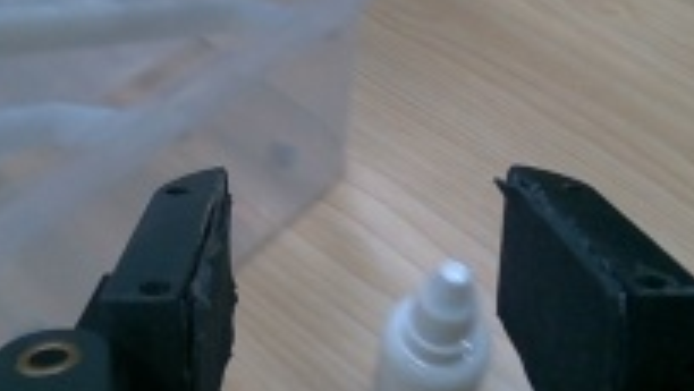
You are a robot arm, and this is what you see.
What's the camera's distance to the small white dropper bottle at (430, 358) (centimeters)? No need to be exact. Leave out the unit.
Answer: 19
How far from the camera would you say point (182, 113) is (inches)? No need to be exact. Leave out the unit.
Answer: 8
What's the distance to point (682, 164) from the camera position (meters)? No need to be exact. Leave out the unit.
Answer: 0.31
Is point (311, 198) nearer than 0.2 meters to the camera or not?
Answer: no
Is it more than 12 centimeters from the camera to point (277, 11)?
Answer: yes
